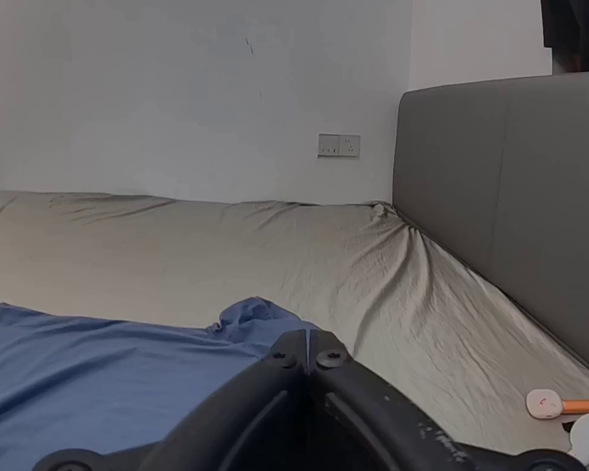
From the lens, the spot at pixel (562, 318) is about 500 mm away.
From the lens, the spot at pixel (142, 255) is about 875 mm away.
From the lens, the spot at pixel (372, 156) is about 1423 mm away.
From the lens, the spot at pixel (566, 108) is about 458 mm away.
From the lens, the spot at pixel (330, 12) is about 1204 mm away.
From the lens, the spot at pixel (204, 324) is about 615 mm away.
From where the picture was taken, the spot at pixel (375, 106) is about 1351 mm away.
